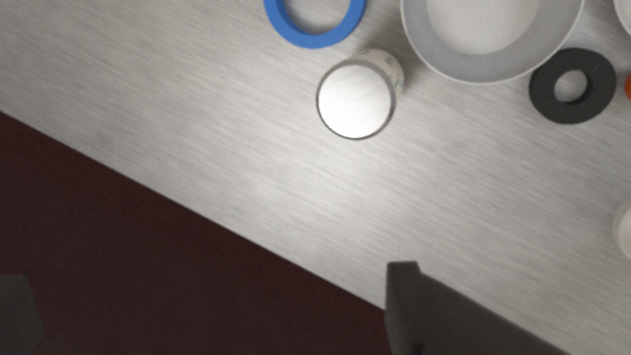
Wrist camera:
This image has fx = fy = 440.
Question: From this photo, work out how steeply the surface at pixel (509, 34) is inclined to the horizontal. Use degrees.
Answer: 0°

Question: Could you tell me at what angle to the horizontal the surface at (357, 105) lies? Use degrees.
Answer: 0°

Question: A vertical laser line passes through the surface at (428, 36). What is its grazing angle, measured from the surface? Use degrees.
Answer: 37°

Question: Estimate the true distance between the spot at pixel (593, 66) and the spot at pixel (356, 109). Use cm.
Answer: 22 centimeters

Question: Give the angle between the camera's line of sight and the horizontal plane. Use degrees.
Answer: 65°

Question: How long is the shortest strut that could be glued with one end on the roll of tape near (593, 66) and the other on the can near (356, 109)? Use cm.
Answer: 12 centimeters

